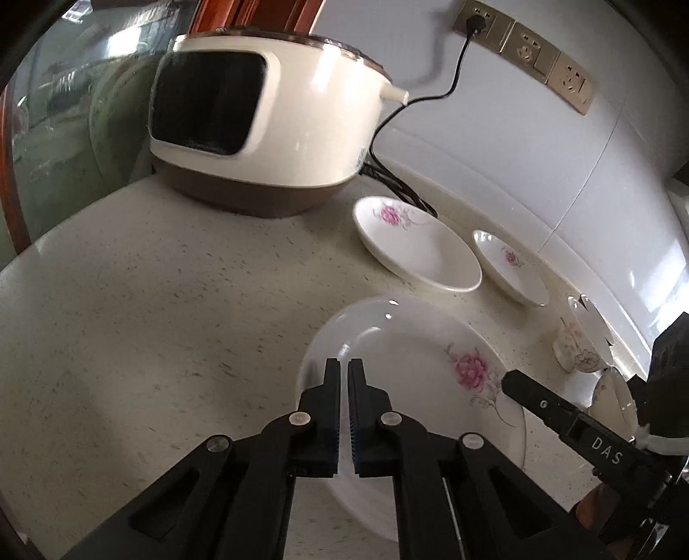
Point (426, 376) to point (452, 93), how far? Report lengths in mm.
411 mm
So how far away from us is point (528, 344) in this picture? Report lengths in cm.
24.1 cm
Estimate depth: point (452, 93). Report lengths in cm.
29.8 cm
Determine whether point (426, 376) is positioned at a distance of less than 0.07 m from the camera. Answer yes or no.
no
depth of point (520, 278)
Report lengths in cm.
35.1 cm
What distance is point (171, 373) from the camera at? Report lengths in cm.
11.3 cm
